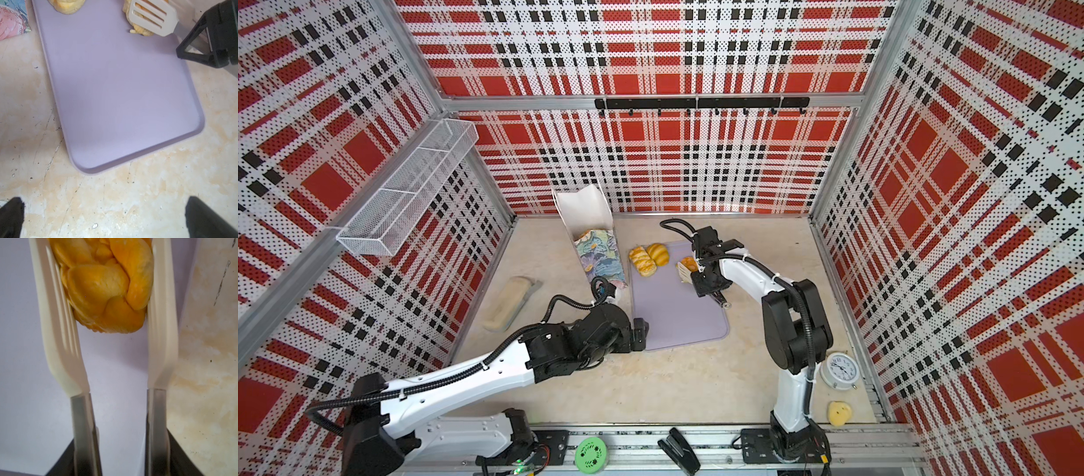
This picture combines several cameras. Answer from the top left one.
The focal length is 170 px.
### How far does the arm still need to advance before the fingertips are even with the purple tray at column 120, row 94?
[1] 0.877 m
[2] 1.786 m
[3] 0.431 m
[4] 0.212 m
[4] 0.212 m

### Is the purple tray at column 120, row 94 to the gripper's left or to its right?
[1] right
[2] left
[1] right

